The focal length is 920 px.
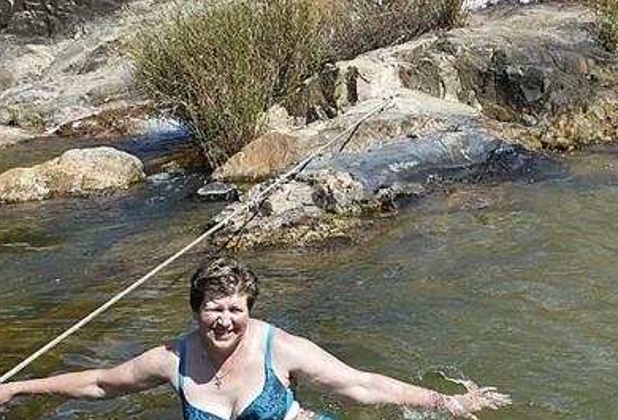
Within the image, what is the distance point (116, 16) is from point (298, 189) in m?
7.88

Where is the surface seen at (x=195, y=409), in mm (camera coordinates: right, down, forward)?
(-368, 651, 3088)

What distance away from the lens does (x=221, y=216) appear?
19.4 feet

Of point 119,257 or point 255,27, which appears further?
point 255,27

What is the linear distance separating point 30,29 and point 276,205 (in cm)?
801

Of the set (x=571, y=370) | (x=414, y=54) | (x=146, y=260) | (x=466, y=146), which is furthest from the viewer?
(x=414, y=54)

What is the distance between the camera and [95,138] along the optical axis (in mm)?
9618

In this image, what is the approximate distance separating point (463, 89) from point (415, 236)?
2986 mm

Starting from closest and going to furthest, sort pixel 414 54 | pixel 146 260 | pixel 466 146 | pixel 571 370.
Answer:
pixel 571 370, pixel 146 260, pixel 466 146, pixel 414 54

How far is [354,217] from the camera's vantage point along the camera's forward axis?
581cm

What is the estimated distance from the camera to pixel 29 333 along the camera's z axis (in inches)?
177

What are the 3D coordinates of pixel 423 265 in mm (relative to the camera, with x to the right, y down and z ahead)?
(618, 295, 4926)

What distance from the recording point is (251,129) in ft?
24.2

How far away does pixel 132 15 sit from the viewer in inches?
499

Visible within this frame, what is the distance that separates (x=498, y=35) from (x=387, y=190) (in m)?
3.09

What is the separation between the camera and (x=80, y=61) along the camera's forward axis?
1179 centimetres

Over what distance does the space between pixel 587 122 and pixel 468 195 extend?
207 centimetres

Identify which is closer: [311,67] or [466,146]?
[466,146]

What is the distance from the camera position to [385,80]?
7.95m

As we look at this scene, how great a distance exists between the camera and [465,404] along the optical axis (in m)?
2.97

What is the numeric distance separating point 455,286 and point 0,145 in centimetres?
625

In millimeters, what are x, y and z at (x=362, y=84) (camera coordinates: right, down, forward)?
(458, -1079, 7836)
